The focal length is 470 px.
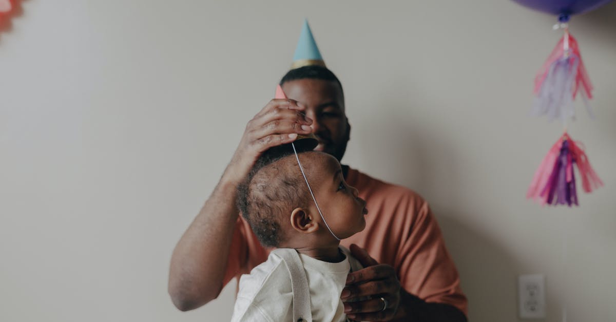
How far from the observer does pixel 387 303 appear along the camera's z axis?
3.02ft

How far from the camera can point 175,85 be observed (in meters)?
1.33

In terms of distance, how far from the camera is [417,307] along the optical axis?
105 cm

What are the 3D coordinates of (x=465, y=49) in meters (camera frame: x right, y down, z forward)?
(0.46, -0.32, 1.37)

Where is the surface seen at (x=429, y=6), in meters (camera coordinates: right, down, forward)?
(0.35, -0.45, 1.38)

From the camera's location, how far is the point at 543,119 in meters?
1.38

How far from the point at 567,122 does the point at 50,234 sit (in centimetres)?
150

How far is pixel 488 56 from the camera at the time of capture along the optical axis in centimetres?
137

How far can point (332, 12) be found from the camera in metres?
1.37

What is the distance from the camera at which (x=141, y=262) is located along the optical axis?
133 cm

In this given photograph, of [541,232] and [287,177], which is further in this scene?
[541,232]

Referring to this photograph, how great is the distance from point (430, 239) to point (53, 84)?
1102 mm

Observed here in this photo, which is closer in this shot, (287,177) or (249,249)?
(287,177)

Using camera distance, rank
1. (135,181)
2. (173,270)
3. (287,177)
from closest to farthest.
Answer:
(287,177)
(173,270)
(135,181)

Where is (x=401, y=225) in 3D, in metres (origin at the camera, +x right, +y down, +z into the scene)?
(0.24, 0.16, 1.21)

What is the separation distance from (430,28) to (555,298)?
863 mm

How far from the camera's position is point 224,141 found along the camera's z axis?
1.35 meters

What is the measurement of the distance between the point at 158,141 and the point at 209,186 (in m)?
0.19

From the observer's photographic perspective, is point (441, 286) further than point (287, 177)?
Yes

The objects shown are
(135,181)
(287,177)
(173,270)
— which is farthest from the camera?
(135,181)

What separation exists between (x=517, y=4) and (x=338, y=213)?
3.10 feet

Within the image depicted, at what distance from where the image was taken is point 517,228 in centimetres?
139

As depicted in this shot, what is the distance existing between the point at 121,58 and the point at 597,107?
53.4 inches
